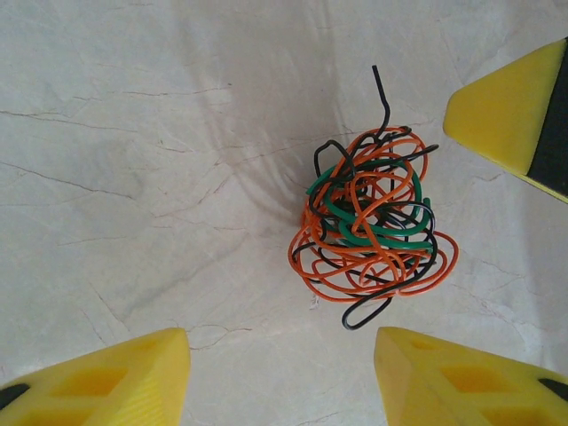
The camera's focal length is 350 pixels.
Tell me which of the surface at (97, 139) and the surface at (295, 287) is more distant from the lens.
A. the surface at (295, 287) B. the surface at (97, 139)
A. the surface at (295, 287)
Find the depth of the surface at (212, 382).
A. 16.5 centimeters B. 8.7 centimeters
A. 16.5 centimeters
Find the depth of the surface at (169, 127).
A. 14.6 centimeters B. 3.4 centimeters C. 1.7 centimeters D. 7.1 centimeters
A. 14.6 centimeters
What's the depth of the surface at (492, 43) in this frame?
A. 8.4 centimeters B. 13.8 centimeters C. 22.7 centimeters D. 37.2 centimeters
C. 22.7 centimeters
